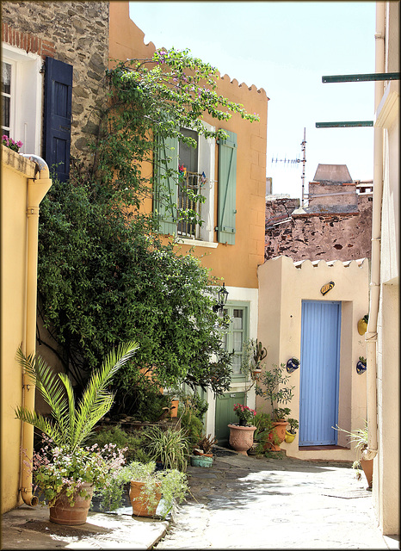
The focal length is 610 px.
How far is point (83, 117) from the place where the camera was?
8.00 m

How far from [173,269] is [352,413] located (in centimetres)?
523

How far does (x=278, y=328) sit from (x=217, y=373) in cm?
261

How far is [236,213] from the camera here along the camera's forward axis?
10.7 meters

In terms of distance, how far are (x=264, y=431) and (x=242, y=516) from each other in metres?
4.42

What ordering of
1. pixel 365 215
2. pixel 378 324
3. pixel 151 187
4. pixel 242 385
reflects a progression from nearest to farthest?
pixel 378 324, pixel 151 187, pixel 242 385, pixel 365 215

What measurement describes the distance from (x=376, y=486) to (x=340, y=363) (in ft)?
17.9

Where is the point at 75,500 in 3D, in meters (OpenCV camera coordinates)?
(-0.98, 1.77, 4.82)

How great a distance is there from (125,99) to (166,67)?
1197mm

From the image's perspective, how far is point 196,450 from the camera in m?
8.41

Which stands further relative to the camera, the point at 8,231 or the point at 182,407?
the point at 182,407

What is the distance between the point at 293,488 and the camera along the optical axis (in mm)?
7328

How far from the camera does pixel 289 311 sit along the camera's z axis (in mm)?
10680

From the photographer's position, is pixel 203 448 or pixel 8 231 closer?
pixel 8 231

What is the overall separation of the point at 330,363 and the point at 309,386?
1.96ft

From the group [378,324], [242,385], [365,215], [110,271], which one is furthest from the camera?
[365,215]

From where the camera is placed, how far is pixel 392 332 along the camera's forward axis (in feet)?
17.1

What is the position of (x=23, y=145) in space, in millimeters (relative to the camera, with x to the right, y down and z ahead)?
(-2114, -1559, 7344)

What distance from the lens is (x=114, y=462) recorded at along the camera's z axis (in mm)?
5121

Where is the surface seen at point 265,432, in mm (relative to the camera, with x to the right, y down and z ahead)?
(1068, 2583, 10102)

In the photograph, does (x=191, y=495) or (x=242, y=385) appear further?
(x=242, y=385)

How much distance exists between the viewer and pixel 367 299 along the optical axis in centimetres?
1116

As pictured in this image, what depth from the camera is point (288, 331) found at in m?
10.7
